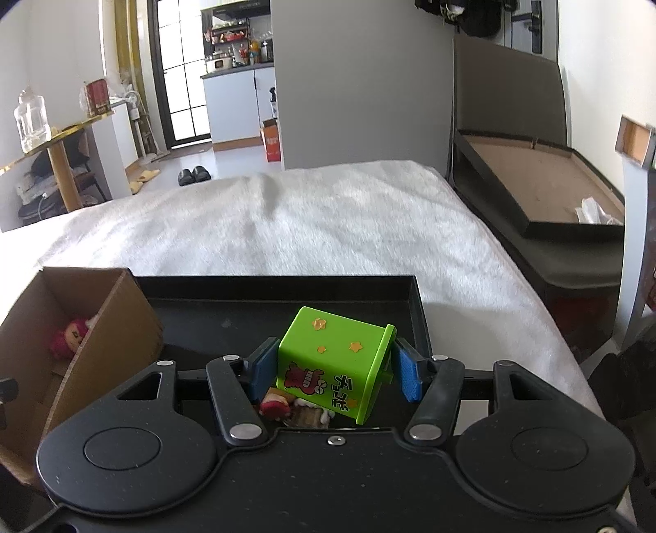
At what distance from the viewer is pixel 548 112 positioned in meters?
0.574

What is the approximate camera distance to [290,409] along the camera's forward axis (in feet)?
0.622

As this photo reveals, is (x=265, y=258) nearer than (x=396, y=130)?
Yes

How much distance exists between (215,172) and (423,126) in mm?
1396

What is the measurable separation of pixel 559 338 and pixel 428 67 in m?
1.392

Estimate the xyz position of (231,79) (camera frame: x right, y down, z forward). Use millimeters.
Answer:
(-843, -1523, 2001)

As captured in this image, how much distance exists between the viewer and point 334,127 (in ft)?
4.373

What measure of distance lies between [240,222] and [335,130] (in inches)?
42.22

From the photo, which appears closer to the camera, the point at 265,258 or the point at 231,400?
the point at 231,400

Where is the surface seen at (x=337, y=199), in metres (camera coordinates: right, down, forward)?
(0.001, -0.112, 0.479)

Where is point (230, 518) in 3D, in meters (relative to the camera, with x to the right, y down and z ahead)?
(-0.017, 0.039, 0.033)

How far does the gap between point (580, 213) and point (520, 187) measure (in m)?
0.129

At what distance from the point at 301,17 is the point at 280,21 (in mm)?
96

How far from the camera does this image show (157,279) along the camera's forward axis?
288 millimetres

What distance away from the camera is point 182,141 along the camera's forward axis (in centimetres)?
266.0

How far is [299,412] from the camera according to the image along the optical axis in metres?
0.190

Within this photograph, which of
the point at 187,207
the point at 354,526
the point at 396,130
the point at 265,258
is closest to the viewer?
the point at 354,526

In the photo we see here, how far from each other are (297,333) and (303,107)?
138.2 centimetres

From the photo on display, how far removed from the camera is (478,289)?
11.58 inches

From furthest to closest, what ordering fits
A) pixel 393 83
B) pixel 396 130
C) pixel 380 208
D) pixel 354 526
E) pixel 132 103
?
pixel 132 103 > pixel 396 130 > pixel 393 83 > pixel 380 208 > pixel 354 526

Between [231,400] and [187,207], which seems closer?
[231,400]

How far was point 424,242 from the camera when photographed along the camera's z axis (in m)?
0.370

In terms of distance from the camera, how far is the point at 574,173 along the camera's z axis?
1.754 ft
